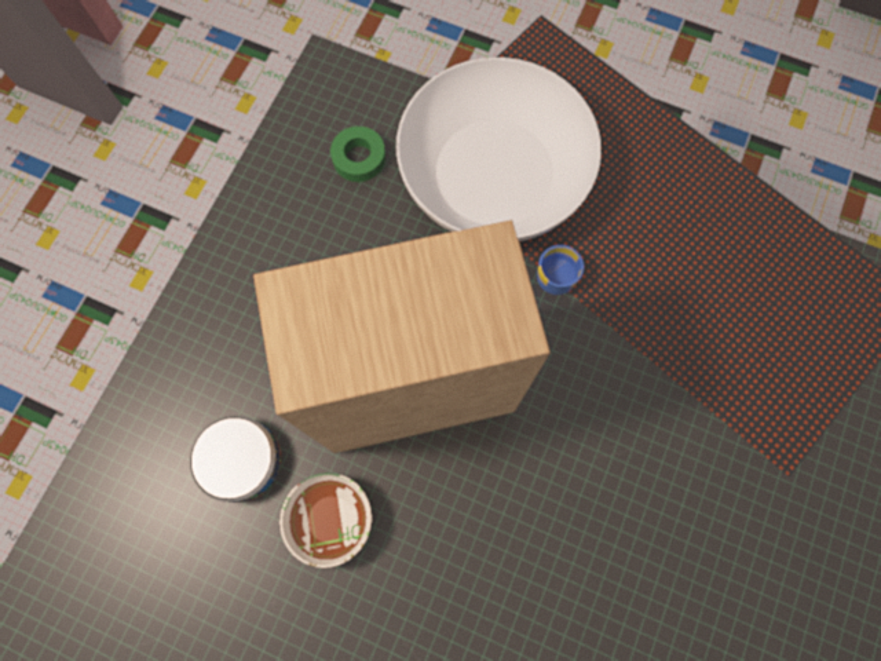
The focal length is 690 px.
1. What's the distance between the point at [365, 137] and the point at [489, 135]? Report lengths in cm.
14.6 cm
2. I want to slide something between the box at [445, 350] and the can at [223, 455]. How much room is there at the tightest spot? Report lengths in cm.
5.3 cm
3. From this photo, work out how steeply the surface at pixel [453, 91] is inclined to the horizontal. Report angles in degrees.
58 deg
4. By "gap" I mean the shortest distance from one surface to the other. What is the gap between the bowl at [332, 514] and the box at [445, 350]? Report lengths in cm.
2.3 cm
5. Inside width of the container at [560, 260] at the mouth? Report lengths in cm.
4.4 cm
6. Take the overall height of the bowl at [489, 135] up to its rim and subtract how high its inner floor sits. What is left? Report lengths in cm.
5.9 cm
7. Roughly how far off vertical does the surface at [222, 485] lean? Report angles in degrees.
90 deg
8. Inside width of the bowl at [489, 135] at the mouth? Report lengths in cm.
21.6 cm
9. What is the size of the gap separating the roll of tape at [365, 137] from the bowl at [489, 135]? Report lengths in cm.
3.3 cm
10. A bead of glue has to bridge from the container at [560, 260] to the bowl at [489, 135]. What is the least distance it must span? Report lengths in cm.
1.9 cm
